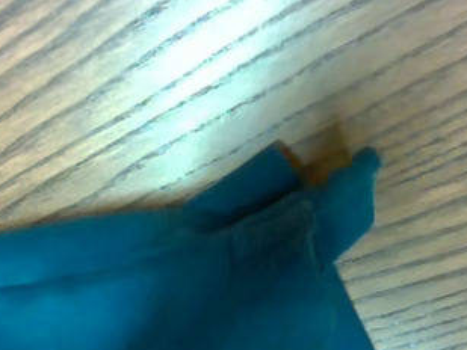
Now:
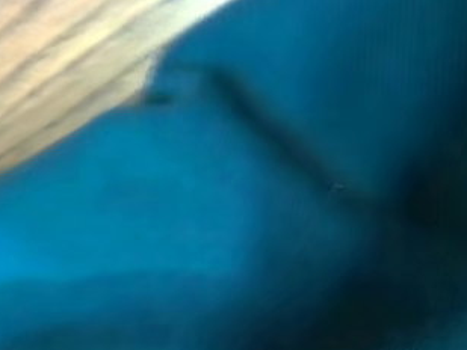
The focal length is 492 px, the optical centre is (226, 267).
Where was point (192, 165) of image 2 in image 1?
out of view
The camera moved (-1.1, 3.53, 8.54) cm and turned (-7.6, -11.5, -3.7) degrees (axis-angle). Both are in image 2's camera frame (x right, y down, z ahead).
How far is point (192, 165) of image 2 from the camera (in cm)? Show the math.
Same point in image 1: out of view, so can't triangulate
Depth ≈ 13.7 cm
